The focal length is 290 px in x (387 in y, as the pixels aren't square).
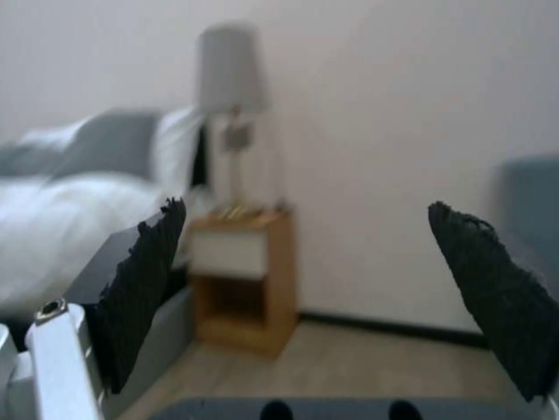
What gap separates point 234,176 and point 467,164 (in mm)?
1066

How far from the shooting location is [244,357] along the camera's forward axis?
1.218 m

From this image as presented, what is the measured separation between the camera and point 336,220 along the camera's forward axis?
53.03 inches

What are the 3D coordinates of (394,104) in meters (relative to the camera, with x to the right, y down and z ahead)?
(0.483, -0.330, 1.197)

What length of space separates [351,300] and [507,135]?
0.787 metres

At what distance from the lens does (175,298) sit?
1.253 metres

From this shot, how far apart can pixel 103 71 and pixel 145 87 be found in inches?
13.95

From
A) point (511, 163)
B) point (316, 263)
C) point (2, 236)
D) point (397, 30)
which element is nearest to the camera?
point (2, 236)

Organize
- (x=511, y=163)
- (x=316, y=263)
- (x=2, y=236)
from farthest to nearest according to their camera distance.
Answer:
(x=316, y=263), (x=511, y=163), (x=2, y=236)

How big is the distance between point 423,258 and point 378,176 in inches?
12.64

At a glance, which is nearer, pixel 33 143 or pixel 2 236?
pixel 2 236

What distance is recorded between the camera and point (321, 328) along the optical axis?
1.389 meters

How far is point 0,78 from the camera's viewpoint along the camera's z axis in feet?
7.360

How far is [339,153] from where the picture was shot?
1.311 metres

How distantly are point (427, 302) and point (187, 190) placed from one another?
45.65 inches

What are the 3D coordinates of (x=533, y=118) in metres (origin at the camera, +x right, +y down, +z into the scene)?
(0.910, -0.244, 1.018)

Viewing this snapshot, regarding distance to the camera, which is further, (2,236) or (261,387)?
(261,387)

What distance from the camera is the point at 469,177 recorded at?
1.115 meters

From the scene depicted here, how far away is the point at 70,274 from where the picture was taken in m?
0.831

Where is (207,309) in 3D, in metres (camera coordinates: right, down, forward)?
(-0.343, 0.359, 1.367)

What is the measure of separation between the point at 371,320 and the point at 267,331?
1.614 feet

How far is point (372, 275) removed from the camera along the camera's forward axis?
1303 millimetres

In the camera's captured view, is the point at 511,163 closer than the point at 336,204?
Yes
